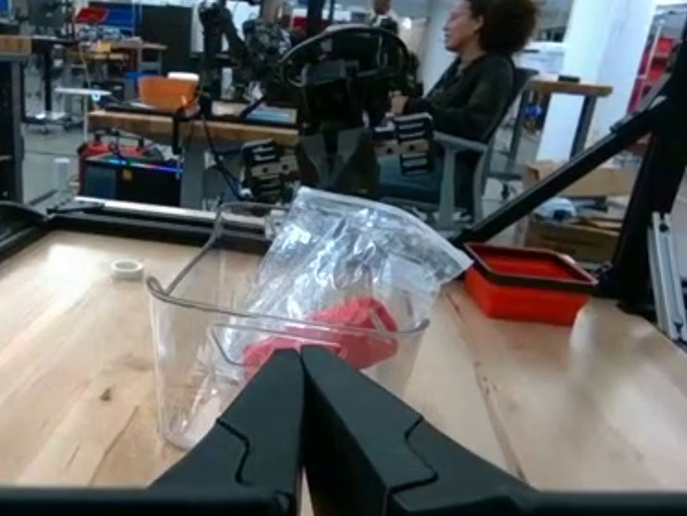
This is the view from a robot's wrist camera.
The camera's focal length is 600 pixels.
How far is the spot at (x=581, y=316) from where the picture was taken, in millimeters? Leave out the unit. 708
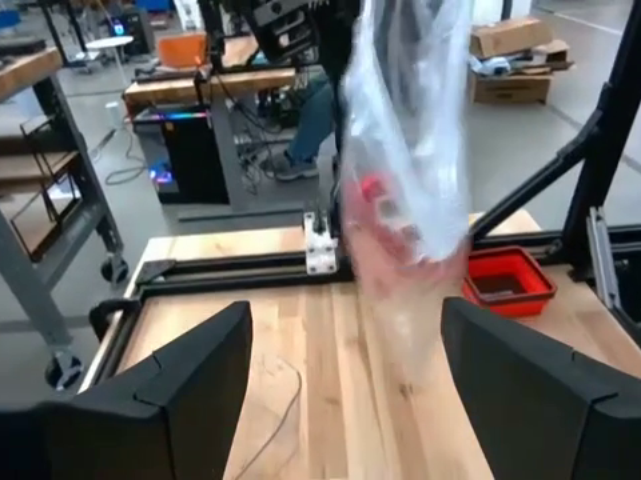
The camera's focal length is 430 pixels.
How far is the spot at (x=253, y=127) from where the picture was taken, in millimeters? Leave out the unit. 2942
